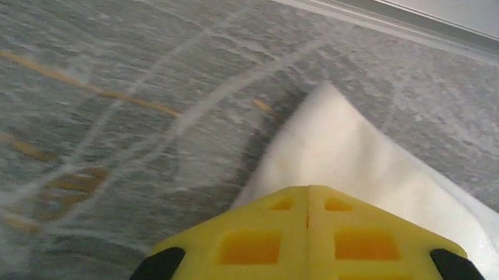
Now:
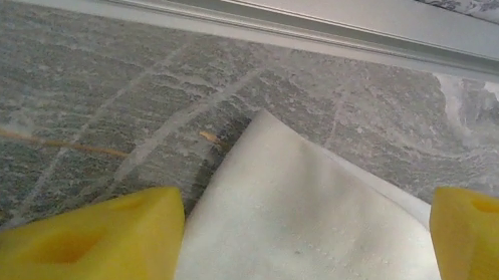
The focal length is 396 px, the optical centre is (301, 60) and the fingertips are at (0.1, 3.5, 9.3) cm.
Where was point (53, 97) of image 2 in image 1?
[111, 48]
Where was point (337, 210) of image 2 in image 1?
[393, 199]
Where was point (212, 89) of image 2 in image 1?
[269, 57]
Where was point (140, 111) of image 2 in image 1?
[194, 72]
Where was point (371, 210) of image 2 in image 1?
[430, 203]
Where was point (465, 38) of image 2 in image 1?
out of view
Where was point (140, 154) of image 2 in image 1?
[192, 115]
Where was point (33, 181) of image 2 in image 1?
[86, 129]
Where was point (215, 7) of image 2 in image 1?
out of view
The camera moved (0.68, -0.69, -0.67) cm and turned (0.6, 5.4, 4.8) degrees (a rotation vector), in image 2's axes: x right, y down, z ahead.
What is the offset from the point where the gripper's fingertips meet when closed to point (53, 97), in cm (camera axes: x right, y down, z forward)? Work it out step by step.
Match in image 1: (111, 48)
Lens distortion: small
Without the rotation = (111, 48) rotated by (-0.6, -5.4, -4.8) degrees = (63, 70)
Shift in y = 70 - 97 = -27 px
Pixels from centre = 70 - 60 = 10 px
Depth = (focal length * move down - pixels from centre * move ahead) / shift = (396 * (-0.69) - 10 * (-0.67)) / (-27) = (-273.24 - (-6.7)) / (-27) = -266.54 / (-27) = 9.9 cm
Right of the camera = (x - centre x) * depth / focal length = (53 - 301) * 9.9 / 396 = -6.2 cm
Down from the camera = (y - centre y) * depth / focal length = (97 - 60) * 9.9 / 396 = 0.9 cm
From the fingertips = (right, down, depth) - fingertips = (-6.2, 0.9, 9.9) - (0.1, 3.5, 9.3) = (-6.3, -2.6, 0.6) cm
Between the fingers? no
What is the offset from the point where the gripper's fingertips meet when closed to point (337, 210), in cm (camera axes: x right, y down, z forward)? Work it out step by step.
Match in image 1: (393, 199)
Lens distortion: small
Without the rotation = (393, 199) rotated by (-0.6, -5.4, -4.8) degrees = (366, 195)
Shift in x = 366 - 337 = 29 px
Pixels from centre = 366 - 301 = 65 px
Depth = (focal length * move right - pixels from centre * move ahead) / shift = (396 * 0.68 - 65 * (-0.67)) / 29 = (269.28 - (-43.55)) / 29 = 312.83 / 29 = 10.8 cm
Right of the camera = (x - centre x) * depth / focal length = (337 - 301) * 10.8 / 396 = 1.0 cm
Down from the camera = (y - centre y) * depth / focal length = (210 - 60) * 10.8 / 396 = 4.1 cm
From the fingertips = (right, down, depth) - fingertips = (1.0, 4.1, 10.8) - (0.1, 3.5, 9.3) = (0.9, 0.6, 1.5) cm
Between the fingers? maybe
